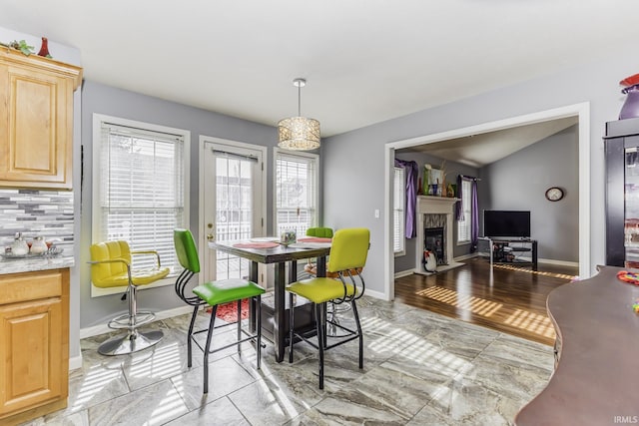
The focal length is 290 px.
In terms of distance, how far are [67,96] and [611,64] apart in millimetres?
4139

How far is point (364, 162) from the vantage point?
4375mm

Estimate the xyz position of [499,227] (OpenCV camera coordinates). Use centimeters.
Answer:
(423, 35, 689)

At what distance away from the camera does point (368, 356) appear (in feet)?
8.10

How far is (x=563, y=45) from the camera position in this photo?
2240 millimetres

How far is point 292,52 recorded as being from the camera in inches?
92.4

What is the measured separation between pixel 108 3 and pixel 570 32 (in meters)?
3.08

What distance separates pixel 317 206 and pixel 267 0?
3.38 m

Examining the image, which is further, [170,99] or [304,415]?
[170,99]

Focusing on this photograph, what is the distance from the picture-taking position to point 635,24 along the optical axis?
198cm

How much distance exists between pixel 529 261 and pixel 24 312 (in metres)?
8.32

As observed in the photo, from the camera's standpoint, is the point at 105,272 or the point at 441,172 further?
the point at 441,172

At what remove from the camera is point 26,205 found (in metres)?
2.13

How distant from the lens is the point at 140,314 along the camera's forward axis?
10.0 feet

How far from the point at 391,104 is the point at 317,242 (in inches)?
76.6

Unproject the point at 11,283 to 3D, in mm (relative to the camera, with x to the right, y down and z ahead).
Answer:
(-1695, 390, 1617)

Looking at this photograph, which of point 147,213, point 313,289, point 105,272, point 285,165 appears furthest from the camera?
point 285,165

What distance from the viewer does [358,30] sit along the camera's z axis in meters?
2.06

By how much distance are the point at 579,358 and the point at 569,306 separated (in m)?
0.49

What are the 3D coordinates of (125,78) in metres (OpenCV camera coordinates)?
(-1.83, -1.27, 2.78)

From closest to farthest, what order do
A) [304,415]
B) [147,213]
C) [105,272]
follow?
[304,415]
[105,272]
[147,213]

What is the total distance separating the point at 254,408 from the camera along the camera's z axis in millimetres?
1823

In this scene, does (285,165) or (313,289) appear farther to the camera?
(285,165)
